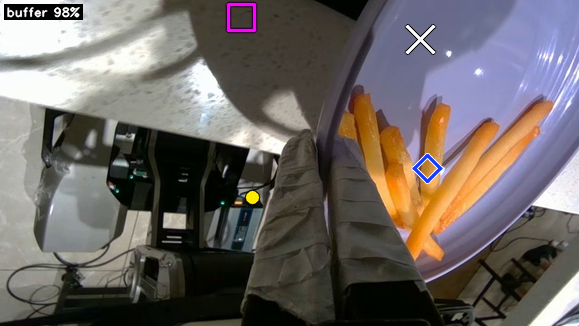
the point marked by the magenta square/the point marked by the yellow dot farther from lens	point marked by the yellow dot
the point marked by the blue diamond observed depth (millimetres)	171
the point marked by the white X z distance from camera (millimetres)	139
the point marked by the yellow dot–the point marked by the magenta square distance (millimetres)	817
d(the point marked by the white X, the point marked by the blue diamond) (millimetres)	62
